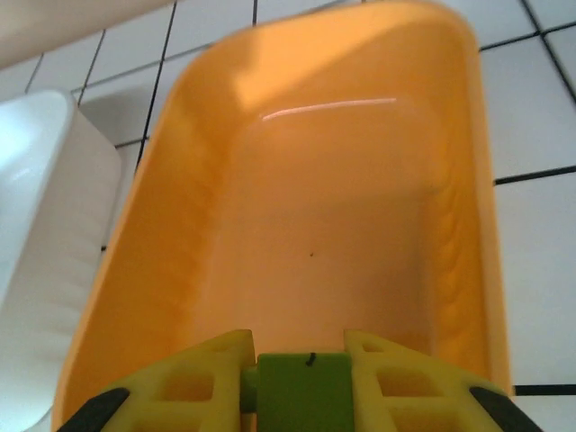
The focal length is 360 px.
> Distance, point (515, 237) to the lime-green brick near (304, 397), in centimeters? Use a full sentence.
Going straight from point (515, 237) to the lime-green brick near (304, 397) covers 15.9 cm.
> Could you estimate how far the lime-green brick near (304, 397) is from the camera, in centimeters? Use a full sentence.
The camera sees the lime-green brick near (304, 397) at a depth of 6.0 cm.
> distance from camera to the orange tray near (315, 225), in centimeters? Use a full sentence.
The orange tray near (315, 225) lies at roughly 20.9 cm from the camera.
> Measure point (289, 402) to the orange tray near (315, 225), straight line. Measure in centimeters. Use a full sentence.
The orange tray near (315, 225) lies at a distance from point (289, 402) of about 15.2 cm.
